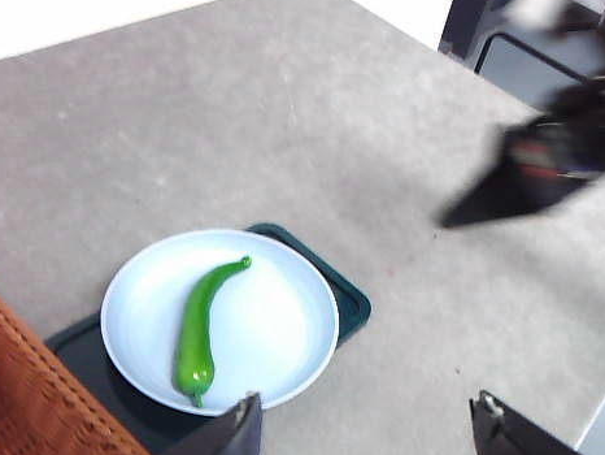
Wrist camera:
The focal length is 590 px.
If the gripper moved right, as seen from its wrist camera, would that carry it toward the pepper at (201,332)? no
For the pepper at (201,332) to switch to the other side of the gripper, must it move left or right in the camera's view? right
